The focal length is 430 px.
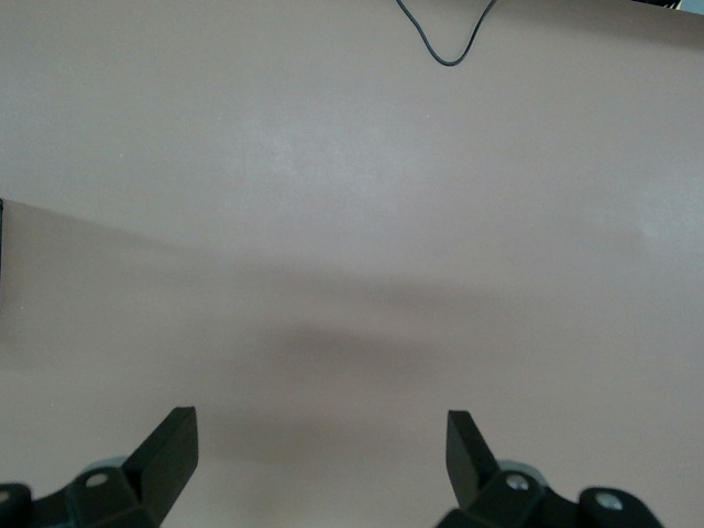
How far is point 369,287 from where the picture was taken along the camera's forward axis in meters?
0.57

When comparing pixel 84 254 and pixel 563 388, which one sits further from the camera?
pixel 563 388

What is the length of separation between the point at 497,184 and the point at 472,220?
5.8 centimetres

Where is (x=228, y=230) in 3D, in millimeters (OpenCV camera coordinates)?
(-166, -46, 557)

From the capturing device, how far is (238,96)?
53.9cm

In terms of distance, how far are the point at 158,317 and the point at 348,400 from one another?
0.919 ft

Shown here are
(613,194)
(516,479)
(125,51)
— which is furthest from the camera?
(613,194)

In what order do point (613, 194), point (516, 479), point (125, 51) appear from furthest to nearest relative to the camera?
point (613, 194) → point (125, 51) → point (516, 479)

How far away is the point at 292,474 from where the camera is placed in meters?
0.60

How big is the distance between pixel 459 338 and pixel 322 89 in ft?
1.23

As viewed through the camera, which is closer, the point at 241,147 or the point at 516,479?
the point at 516,479

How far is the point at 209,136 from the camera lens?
543 millimetres

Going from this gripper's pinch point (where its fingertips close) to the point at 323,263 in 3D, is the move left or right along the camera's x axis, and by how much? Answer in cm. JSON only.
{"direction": "left", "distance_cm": 3.0}

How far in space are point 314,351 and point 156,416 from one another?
9.30 inches

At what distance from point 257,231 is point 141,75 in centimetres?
24.3

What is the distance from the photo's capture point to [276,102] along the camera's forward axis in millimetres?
541

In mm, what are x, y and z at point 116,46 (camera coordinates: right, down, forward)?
(-299, -274, 527)

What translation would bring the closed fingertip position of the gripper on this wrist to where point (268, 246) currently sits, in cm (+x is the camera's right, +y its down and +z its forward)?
(-10.2, -8.4, 39.8)

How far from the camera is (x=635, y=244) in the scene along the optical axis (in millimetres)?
577

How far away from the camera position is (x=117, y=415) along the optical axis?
58.2 centimetres

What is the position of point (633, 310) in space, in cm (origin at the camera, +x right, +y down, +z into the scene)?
(38.7, 6.3, 58.7)

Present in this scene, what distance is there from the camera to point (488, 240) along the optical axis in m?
0.57

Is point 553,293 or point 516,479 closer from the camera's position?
point 516,479

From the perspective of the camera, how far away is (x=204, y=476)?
0.60m

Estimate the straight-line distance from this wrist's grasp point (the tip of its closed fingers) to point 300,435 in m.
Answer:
0.47

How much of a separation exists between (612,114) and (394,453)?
1.791ft

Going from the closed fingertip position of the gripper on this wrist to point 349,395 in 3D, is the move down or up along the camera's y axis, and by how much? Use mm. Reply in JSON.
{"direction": "down", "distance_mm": 120}
